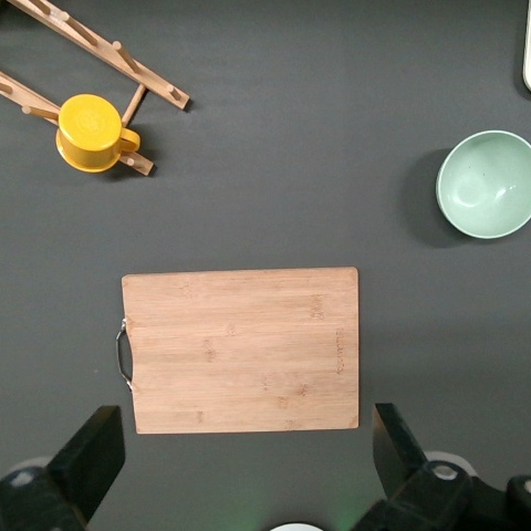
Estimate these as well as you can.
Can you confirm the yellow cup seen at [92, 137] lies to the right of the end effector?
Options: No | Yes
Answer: No
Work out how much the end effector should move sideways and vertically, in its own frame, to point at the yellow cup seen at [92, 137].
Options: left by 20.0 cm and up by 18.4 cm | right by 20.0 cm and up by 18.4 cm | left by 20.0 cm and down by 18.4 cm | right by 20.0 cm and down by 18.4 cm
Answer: left by 20.0 cm and up by 18.4 cm
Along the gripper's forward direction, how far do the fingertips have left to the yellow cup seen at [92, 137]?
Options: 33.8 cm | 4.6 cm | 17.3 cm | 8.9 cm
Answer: 33.8 cm
